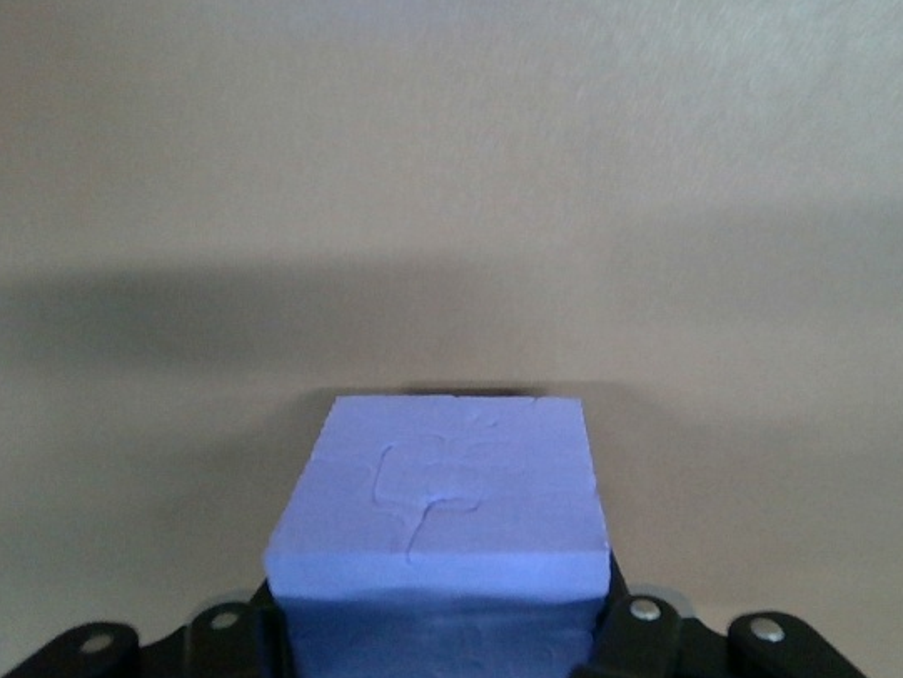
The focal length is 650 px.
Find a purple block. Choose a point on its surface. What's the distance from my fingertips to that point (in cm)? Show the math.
Where the fingertips would meet: at (453, 545), depth ≈ 16.4 cm
Purple block: at (438, 561), depth ≈ 11.0 cm
Ahead = object depth - fingertip depth = 11.0 - 16.4 = -5.4 cm
Right of the fingertips ≈ 0.1 cm
Down from the fingertips ≈ -1.7 cm
Distance = sqrt(ahead^2 + right^2 + down^2) = sqrt((-5.4)^2 + 0.1^2 + (-1.7)^2) = 5.7 cm
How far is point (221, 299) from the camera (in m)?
0.188
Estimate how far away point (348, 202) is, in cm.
18.1
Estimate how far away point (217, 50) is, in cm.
17.3
